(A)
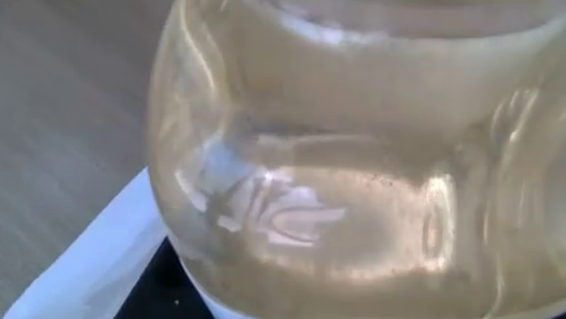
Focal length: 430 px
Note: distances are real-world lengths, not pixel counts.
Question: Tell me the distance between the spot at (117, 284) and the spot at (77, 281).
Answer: Roughly 0.024 m in a straight line.

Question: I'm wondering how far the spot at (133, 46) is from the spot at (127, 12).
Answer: Roughly 0.075 m in a straight line.

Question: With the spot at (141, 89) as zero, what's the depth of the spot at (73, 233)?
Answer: Depth difference is -0.116 m.

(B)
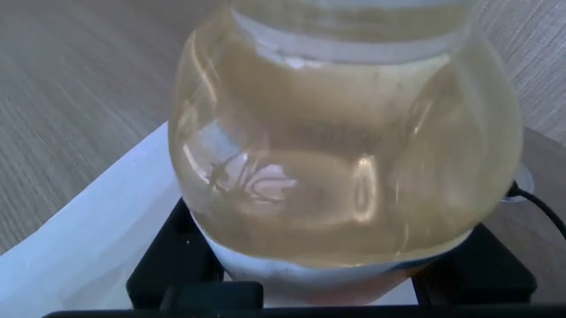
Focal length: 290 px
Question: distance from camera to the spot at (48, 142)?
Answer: Maybe 0.247 m.

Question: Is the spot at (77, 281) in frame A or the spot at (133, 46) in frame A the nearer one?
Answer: The spot at (77, 281) in frame A is nearer the lens.

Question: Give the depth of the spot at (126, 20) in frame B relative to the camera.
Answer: I'd say 0.366 m.

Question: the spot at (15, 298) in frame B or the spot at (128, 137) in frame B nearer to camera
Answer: The spot at (15, 298) in frame B is the nearer one.

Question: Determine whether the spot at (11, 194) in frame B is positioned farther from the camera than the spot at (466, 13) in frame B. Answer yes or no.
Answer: No.

